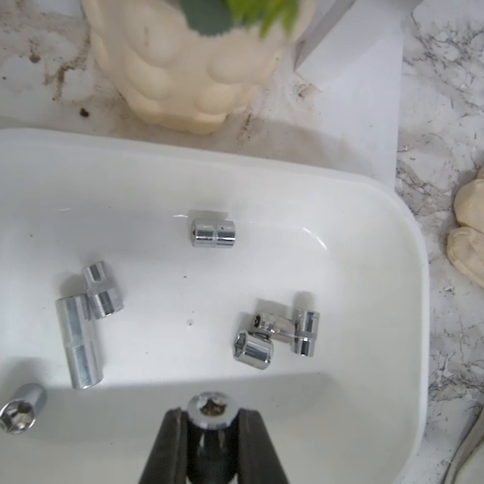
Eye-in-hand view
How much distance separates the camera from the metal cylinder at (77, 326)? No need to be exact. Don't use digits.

six inches

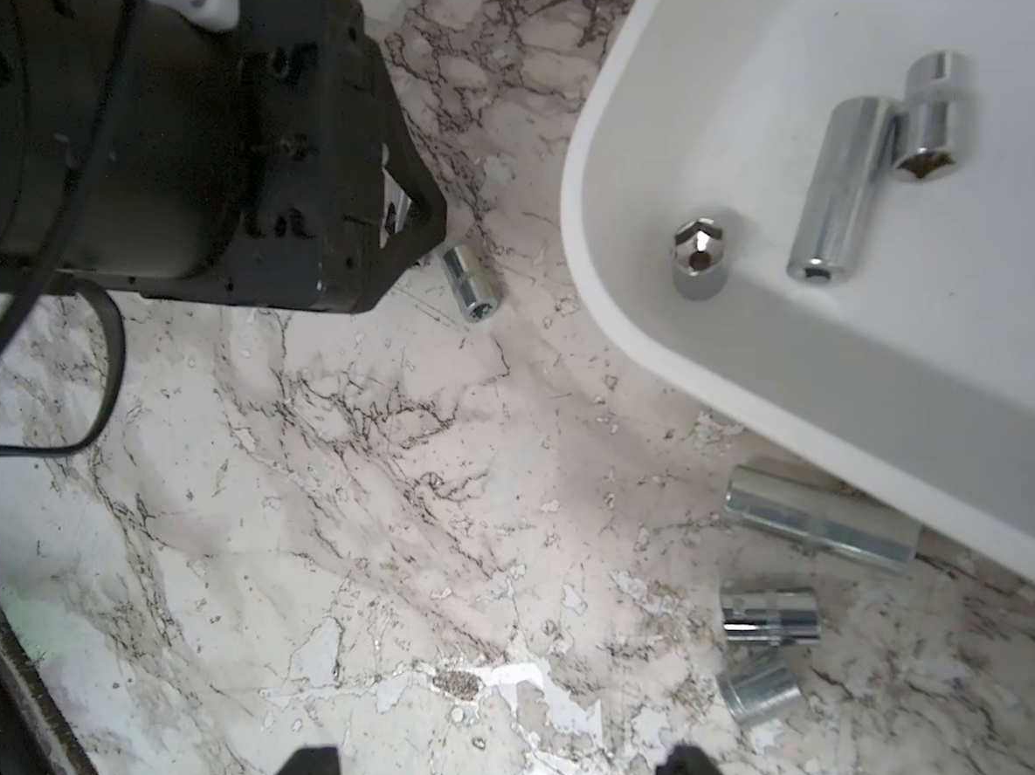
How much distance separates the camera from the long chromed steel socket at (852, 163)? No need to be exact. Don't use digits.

seven inches

